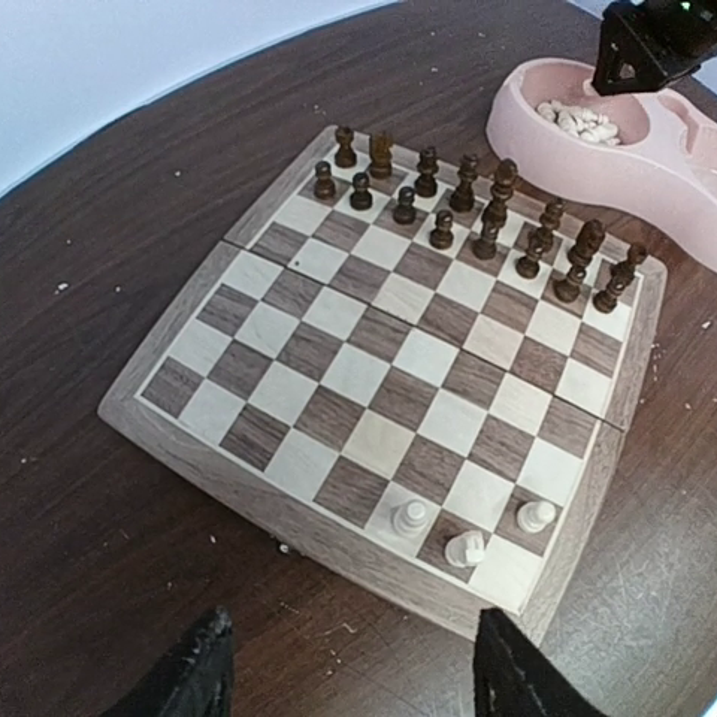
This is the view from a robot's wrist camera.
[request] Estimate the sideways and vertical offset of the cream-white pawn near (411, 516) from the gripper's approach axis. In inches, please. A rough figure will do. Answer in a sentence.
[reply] The in-plane displacement from the gripper axis to the cream-white pawn near (411, 516) amounts to 1 inch right and 3 inches down.
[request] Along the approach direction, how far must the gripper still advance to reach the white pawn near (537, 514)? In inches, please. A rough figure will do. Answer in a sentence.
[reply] In the pointing direction, the distance still to close between the jaws and the white pawn near (537, 514) is 5 inches.
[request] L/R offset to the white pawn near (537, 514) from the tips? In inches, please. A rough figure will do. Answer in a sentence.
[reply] The side-to-side move that centers the gripper on the white pawn near (537, 514) is 4 inches right.
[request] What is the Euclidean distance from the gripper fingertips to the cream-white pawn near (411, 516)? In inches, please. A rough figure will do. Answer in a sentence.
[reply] From the end effector fingertips to the cream-white pawn near (411, 516) it is 6 inches.
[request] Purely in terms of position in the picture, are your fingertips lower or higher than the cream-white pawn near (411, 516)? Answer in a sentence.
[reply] In the picture, the fingertips appear lower than the cream-white pawn near (411, 516).
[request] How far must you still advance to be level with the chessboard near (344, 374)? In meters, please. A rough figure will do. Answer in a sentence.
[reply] The axial distance from the jaws to the chessboard near (344, 374) is 0.20 meters.
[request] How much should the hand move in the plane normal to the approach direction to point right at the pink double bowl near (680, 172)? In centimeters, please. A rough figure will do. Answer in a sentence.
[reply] The alignment correction needed for the pink double bowl near (680, 172) in the gripper's frame is 26 centimeters right and 10 centimeters up.
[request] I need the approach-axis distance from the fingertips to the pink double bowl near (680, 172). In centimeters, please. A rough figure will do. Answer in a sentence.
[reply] The along-axis distance from the fingertips to the pink double bowl near (680, 172) works out to 30 centimeters.
